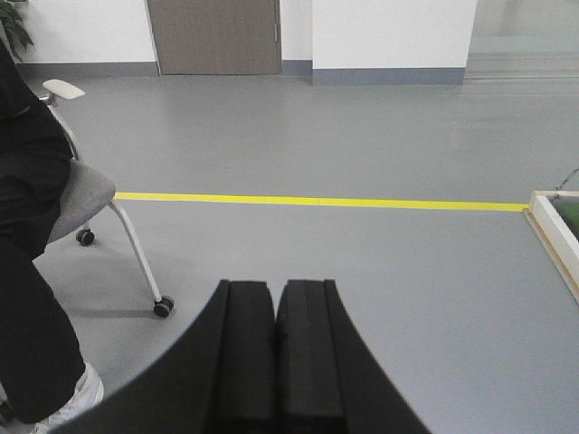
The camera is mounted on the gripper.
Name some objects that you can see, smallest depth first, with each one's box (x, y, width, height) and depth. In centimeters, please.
1. gray office chair: [41, 80, 133, 237], 110.8 cm
2. white planter box: [525, 191, 54, 112], 146.8 cm
3. brown door: [147, 0, 134, 75], 318.5 cm

